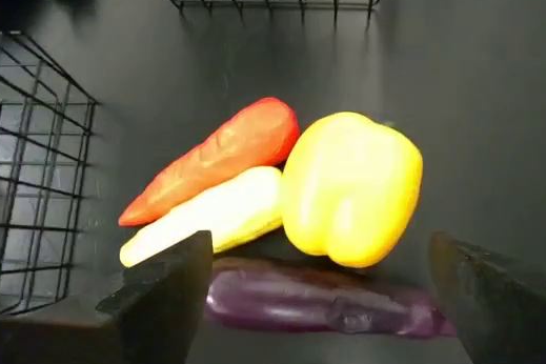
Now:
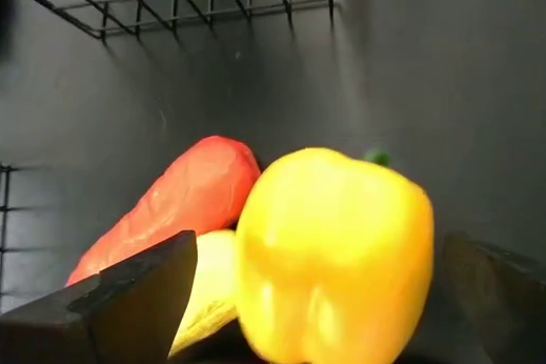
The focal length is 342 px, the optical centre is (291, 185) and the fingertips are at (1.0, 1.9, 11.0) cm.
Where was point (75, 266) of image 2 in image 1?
[152, 179]
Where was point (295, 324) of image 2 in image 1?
[321, 230]
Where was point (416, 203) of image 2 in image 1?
[413, 153]
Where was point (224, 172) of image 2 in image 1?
[277, 124]
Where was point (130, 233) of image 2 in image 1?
[200, 160]
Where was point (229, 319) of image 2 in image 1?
[268, 229]
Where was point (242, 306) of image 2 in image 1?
[285, 216]
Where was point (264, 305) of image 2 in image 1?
[302, 216]
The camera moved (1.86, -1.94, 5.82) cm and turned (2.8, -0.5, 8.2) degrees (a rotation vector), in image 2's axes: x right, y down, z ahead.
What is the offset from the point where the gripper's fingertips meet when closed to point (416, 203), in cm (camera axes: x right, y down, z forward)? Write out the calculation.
Match in image 1: (413, 153)
Lens distortion: small
Corrected for the turn = (413, 153) rotated by (-2.8, 0.5, -8.2) degrees = (411, 152)
Disparity in y = 152 - 203 = -51 px
Pixels from centre = 152 - 185 = -33 px
Depth = (focal length * move down - pixels from centre * move ahead) / disparity = (342 * (-1.94) - (-33) * 5.82) / (-51) = (-663.48 - (-192.06)) / (-51) = -471.42 / (-51) = 9.2 cm
Right of the camera = (x - centre x) * depth / focal length = (416 - 291) * 9.2 / 342 = 3.4 cm
Down from the camera = (y - centre y) * depth / focal length = (203 - 185) * 9.2 / 342 = 0.5 cm
Offset = (right, down, depth) - fingertips = (3.4, 0.5, 9.2) - (1.0, 1.9, 11.0) = (2.4, -1.4, -1.8) cm
Between the fingers? no
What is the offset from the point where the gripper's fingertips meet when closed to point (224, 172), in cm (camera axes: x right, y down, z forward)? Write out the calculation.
Match in image 1: (277, 124)
Lens distortion: small
Corrected for the turn = (277, 124) rotated by (-2.8, 0.5, -8.2) degrees = (273, 143)
Disparity in x = 273 - 224 = 49 px
Pixels from centre = 273 - 291 = -18 px
Depth = (focal length * move right - pixels from centre * move ahead) / disparity = (342 * 1.86 - (-18) * 5.82) / 49 = (636.12 - (-104.76)) / 49 = 740.88 / 49 = 15.1 cm
Right of the camera = (x - centre x) * depth / focal length = (224 - 291) * 15.1 / 342 = -3.0 cm
Down from the camera = (y - centre y) * depth / focal length = (172 - 185) * 15.1 / 342 = -0.6 cm
Offset = (right, down, depth) - fingertips = (-3.0, -0.6, 15.1) - (1.0, 1.9, 11.0) = (-4.0, -2.5, 4.1) cm
Between the fingers? no
